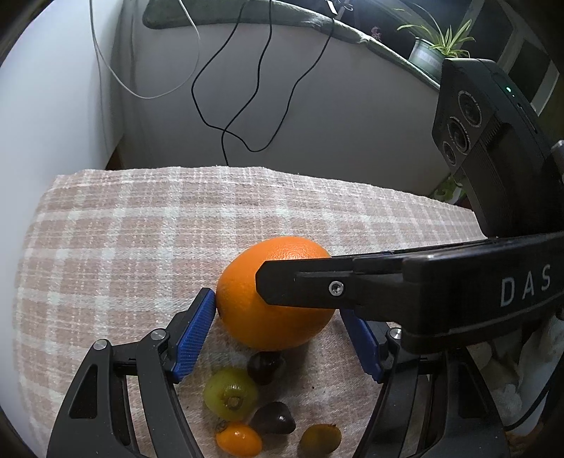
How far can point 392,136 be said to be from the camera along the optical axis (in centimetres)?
51.7

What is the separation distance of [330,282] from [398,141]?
0.655 meters

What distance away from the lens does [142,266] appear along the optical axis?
0.428ft

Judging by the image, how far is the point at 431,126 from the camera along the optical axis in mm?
483

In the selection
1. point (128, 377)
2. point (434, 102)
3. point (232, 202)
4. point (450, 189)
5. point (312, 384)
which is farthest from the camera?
point (450, 189)

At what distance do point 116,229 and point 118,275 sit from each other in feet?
0.130

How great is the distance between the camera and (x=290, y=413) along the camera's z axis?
96 millimetres

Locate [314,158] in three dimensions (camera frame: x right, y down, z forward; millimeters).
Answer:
(101, -209, 561)

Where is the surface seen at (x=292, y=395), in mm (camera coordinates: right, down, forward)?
(10, 108, 114)

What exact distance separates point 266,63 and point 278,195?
11.83 inches

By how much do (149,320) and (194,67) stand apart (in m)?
0.403

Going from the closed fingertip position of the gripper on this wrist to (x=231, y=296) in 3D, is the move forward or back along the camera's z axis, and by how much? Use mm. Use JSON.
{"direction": "back", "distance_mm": 30}

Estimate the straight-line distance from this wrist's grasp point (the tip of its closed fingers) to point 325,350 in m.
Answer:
0.060

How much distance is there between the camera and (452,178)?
71.0 centimetres

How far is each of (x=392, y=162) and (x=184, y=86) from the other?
63.8 cm

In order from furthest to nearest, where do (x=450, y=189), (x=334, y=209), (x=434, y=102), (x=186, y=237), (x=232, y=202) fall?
(x=450, y=189) > (x=434, y=102) > (x=334, y=209) > (x=232, y=202) > (x=186, y=237)

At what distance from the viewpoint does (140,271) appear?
5.05 inches

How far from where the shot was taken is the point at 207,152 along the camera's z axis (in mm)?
457

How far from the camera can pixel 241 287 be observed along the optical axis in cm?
9.9

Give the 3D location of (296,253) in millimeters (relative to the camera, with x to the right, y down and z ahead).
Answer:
(10, 10, 110)

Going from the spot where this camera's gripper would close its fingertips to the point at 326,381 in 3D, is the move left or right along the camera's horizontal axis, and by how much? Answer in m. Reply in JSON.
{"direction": "right", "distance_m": 0.035}

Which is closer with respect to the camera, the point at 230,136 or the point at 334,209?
the point at 334,209

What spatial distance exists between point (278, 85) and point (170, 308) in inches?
16.64

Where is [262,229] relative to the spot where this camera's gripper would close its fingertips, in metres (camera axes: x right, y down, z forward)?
(-0.012, -0.039, 0.047)

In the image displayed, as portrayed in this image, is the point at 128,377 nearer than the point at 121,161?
Yes

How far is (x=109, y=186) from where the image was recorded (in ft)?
0.494

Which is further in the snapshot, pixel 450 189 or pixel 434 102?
pixel 450 189
